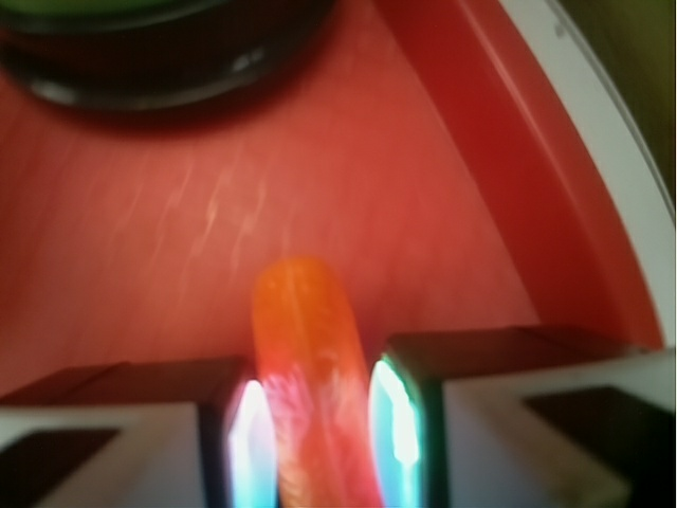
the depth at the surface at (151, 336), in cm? ~7.8 centimetres
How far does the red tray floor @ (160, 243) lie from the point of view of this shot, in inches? ~3.1 inches
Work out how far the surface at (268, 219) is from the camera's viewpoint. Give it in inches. ~3.3 inches
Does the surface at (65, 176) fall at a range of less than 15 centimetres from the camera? Yes
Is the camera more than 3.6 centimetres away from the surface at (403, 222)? Yes
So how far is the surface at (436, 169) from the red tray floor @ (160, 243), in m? ~0.071 metres
